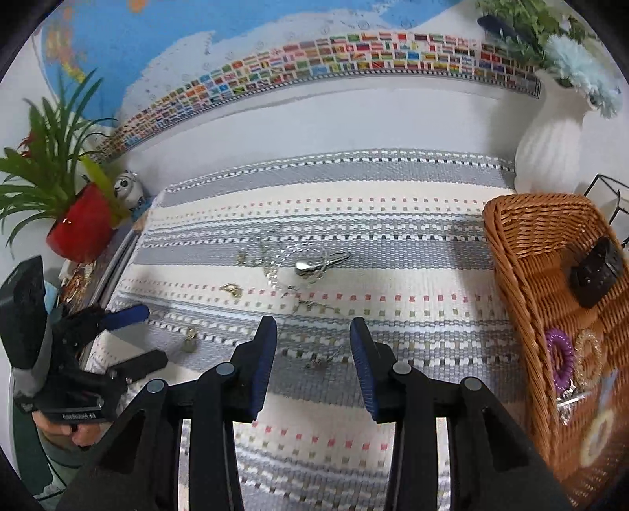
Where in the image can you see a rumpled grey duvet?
I don't see a rumpled grey duvet.
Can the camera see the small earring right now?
Yes
